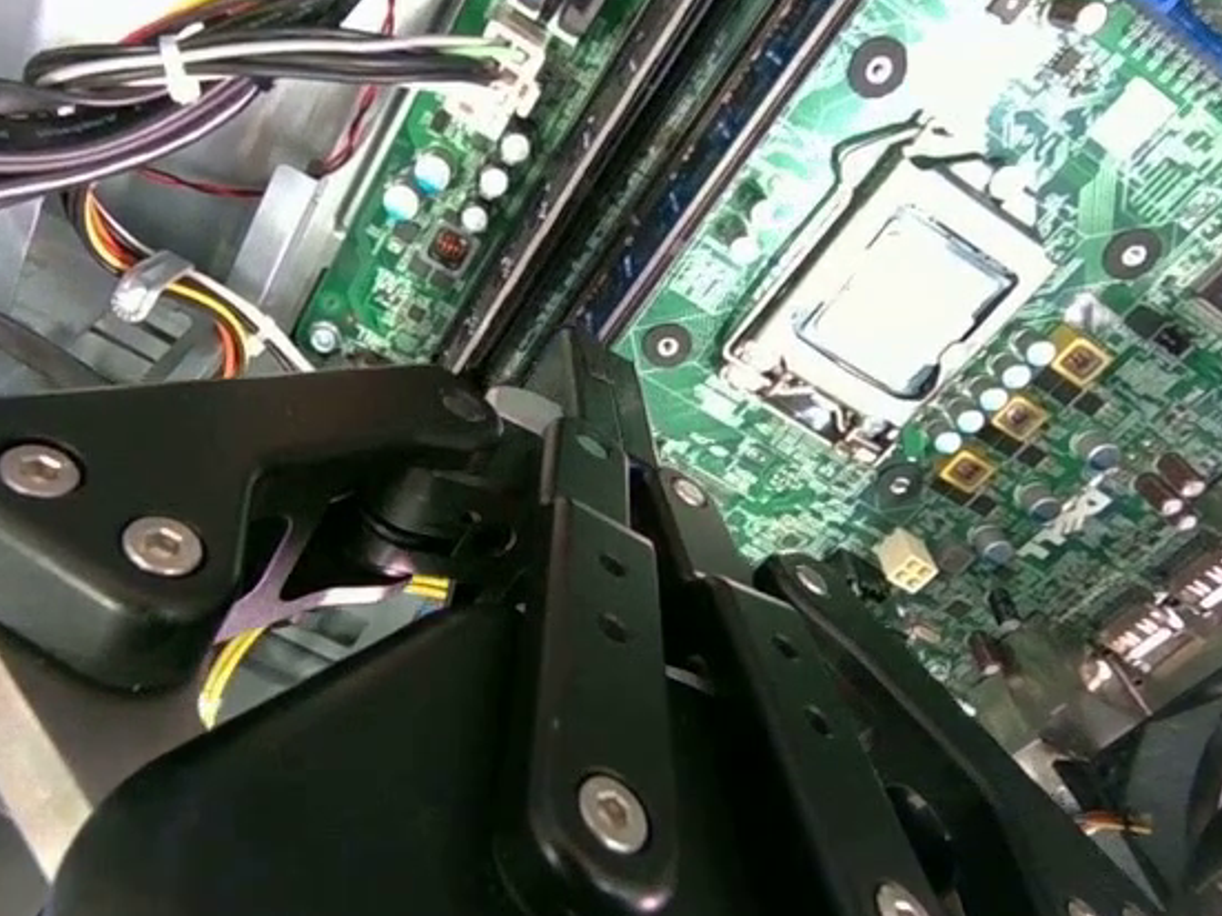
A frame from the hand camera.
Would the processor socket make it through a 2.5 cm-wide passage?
No.
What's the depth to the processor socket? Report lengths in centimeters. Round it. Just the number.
20
